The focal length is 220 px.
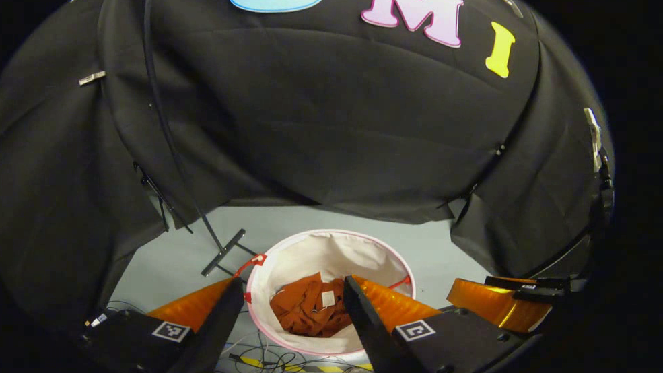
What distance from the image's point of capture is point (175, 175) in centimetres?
75.1

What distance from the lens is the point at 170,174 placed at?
0.736 m

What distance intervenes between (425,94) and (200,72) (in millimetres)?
712

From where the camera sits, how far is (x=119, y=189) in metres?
0.588

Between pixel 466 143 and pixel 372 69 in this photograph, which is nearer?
pixel 372 69

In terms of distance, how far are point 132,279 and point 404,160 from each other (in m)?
1.497

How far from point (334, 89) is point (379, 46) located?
0.210 metres

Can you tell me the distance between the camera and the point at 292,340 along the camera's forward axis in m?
0.289

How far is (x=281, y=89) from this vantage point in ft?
1.842

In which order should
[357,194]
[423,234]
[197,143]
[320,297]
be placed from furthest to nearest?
[423,234] → [357,194] → [197,143] → [320,297]

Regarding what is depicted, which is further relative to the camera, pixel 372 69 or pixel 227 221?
pixel 227 221

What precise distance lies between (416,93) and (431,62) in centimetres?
13.4

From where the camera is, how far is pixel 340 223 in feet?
3.418

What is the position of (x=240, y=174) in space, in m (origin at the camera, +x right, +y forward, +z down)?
(-0.368, 0.818, -0.058)

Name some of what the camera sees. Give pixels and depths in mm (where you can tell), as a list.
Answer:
- foot bar (223,252): 850 mm
- black stand pole (165,126): 376 mm
- orange garment (307,308): 474 mm
- white laundry hamper (333,250)

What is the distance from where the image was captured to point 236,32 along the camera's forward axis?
402mm

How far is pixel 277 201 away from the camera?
3.208 ft

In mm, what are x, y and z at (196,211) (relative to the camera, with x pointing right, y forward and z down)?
(-677, 925, 151)
